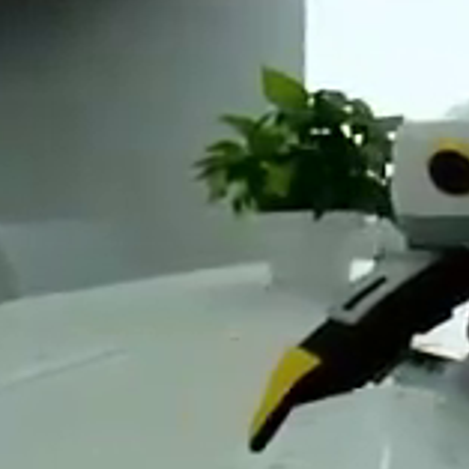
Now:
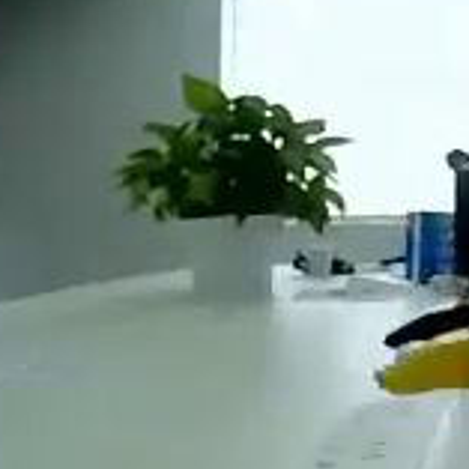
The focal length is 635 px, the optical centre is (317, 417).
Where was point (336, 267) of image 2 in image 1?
hidden
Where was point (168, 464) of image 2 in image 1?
[218, 461]
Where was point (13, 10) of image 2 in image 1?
[95, 2]
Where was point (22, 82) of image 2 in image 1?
[105, 73]
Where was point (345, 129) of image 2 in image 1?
hidden
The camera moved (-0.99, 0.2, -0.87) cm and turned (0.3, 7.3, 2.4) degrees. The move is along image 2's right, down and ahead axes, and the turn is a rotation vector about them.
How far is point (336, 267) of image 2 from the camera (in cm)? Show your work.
In image 1: hidden, so can't triangulate
Estimated depth ~ 150.3 cm
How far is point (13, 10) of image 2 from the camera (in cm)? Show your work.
In image 1: (95, 2)
Lens distortion: too large to triangulate
Estimated depth ~ 234.7 cm
